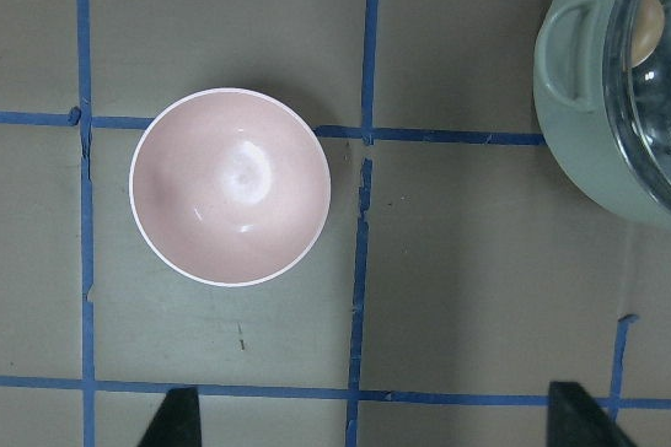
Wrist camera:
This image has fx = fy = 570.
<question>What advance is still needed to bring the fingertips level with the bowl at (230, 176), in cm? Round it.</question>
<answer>33</answer>
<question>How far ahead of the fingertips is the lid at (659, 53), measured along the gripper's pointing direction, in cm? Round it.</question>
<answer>30</answer>
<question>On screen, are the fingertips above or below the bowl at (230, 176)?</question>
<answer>below</answer>
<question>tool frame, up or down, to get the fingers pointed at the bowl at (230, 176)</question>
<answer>up</answer>
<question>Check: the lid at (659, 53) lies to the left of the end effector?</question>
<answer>no</answer>
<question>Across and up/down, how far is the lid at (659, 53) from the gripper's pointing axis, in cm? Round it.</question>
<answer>25 to the right; 14 up</answer>
